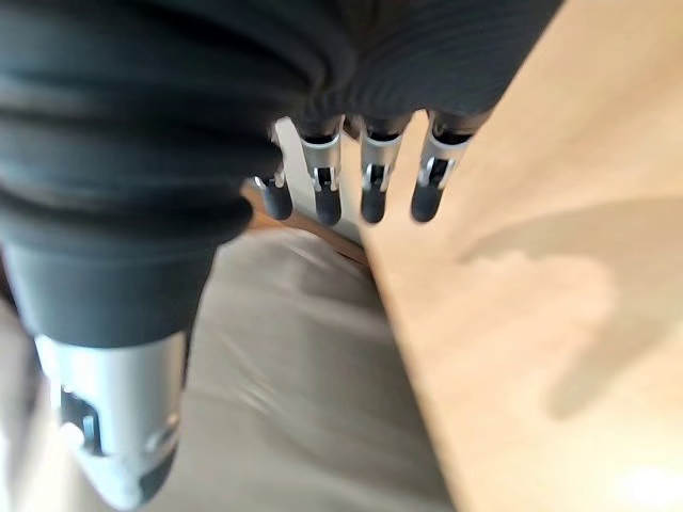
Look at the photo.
(1) For this image, determine the depth of the surface at (303,19).
Solution: Roughly 5.0cm.
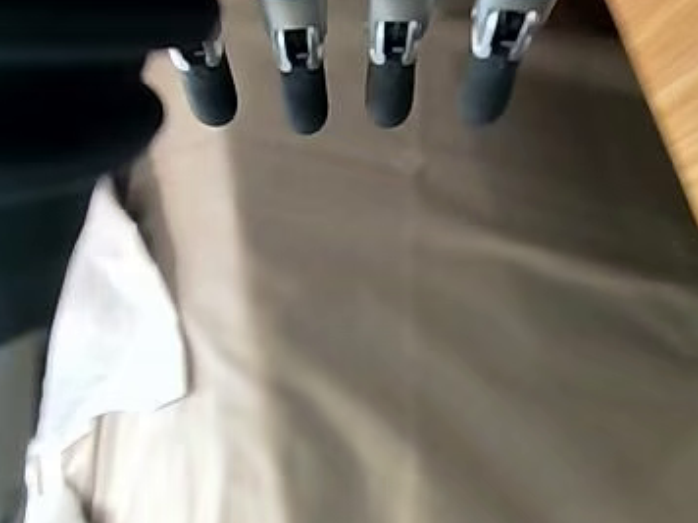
(2) For this image, determine the depth of the surface at (457,210).
Solution: Roughly 48.6cm.
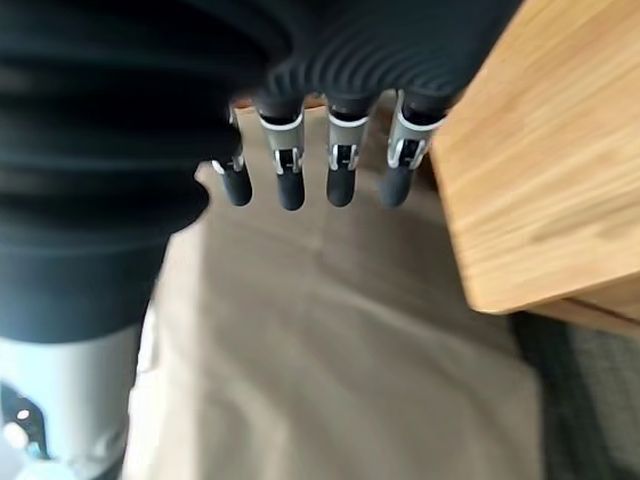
(3) For this image, determine the depth of the surface at (403,468).
Solution: Roughly 38.9cm.
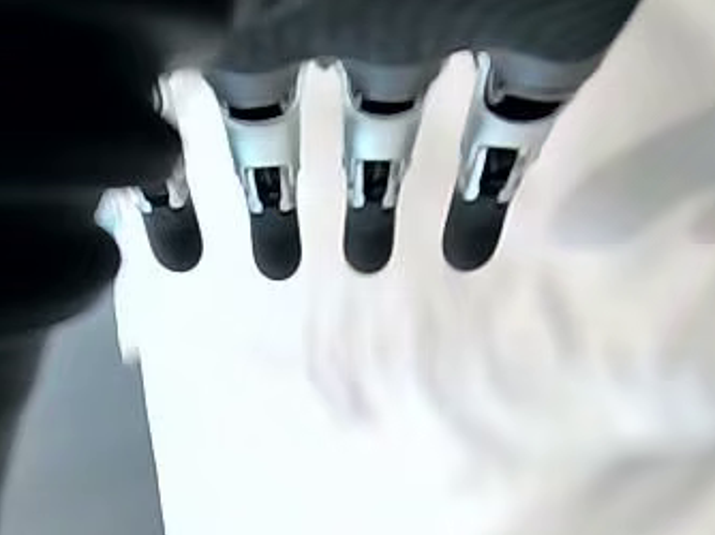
(4) For this image, determine the depth of the surface at (692,187).
Solution: Roughly 29.6cm.
